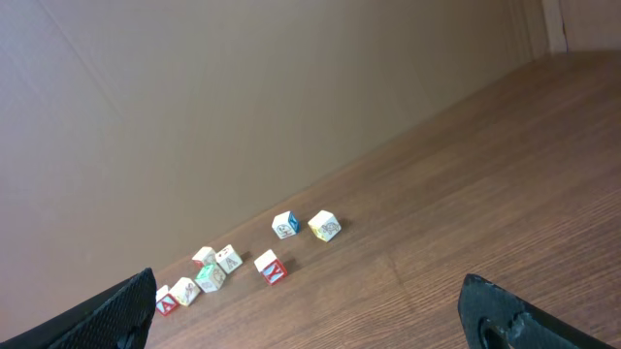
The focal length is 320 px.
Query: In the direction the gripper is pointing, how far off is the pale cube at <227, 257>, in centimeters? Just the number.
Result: 33.5
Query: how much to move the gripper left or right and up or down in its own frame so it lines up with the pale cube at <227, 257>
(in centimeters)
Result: left: 13.2 / down: 26.4
